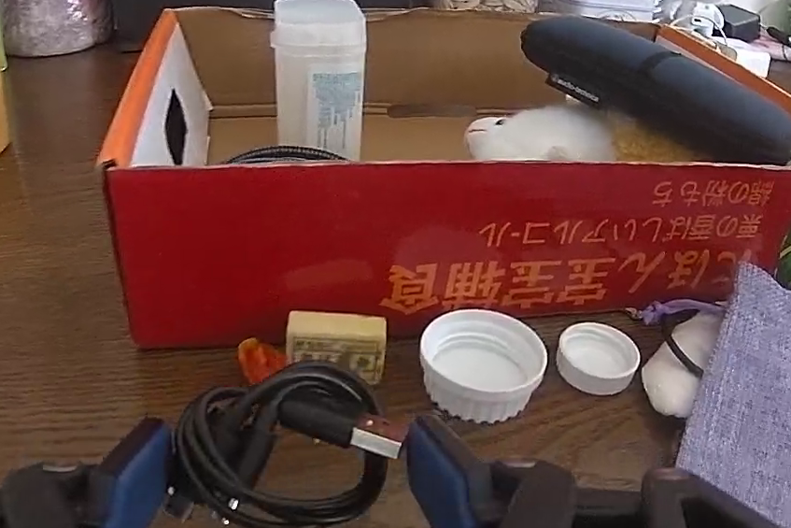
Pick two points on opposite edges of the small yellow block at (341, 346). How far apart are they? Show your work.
Physical span: about 3.1 cm
Edge pixels: (286, 341), (384, 351)
Span in the image = sqrt((384 - 286)^2 + (351 - 341)^2) = 99 px
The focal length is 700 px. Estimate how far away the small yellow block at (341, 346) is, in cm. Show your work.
Distance from the camera = focal length * physical span / span in the image = 700 * 3.1 / 99 = 21.9 cm
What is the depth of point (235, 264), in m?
0.222
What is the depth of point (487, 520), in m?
0.094
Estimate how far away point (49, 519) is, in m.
0.082
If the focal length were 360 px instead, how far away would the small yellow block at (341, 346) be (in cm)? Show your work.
Distance from the camera = focal length * physical span / span in the image = 360 * 3.1 / 99 = 11.3 cm
